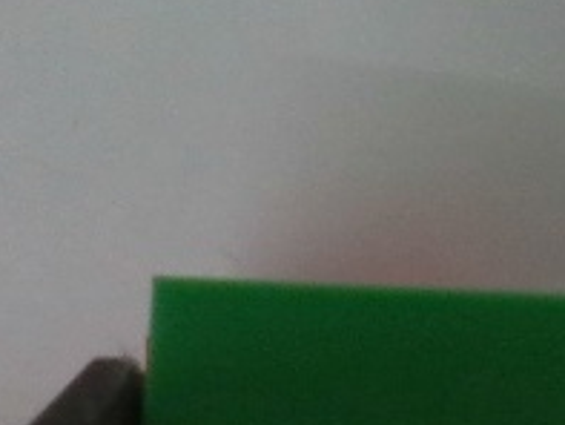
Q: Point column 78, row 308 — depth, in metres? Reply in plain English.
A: 0.216 m.
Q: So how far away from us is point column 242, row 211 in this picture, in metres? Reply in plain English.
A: Close to 0.216 m.
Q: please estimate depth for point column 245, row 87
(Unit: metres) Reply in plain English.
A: That's 0.219 m.
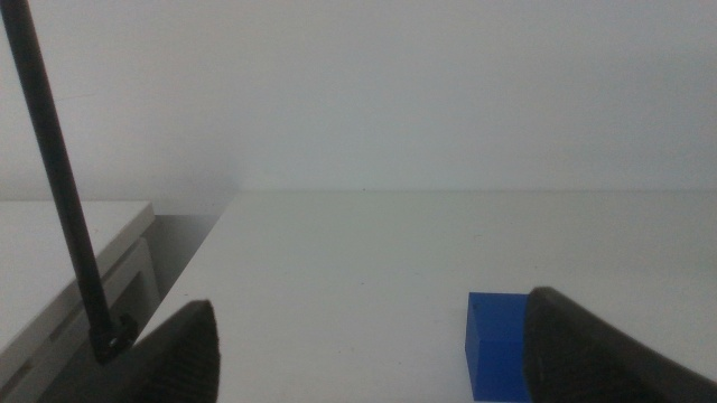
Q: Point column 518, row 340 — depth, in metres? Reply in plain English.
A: 0.304 m.
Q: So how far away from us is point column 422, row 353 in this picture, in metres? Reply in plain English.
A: Close to 0.382 m.
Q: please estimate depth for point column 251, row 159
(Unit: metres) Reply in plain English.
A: That's 0.659 m.
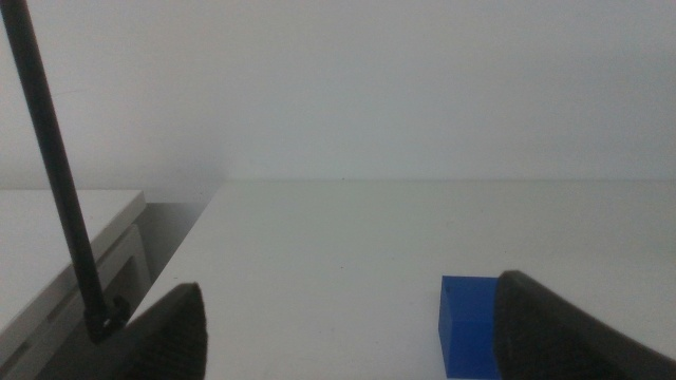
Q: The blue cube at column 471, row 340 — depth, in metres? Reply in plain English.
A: 0.312 m.
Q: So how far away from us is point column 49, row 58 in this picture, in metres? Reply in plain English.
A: Close to 0.617 m.
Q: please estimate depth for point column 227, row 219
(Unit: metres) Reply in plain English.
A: That's 0.577 m.
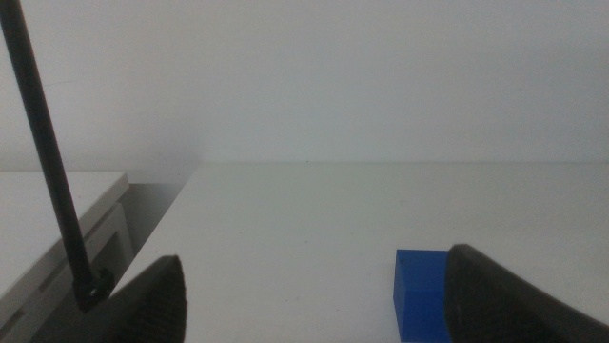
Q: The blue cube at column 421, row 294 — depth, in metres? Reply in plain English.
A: 0.305 m.
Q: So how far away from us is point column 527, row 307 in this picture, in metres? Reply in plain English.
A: Close to 0.082 m.
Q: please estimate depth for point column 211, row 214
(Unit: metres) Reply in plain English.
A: That's 0.532 m.
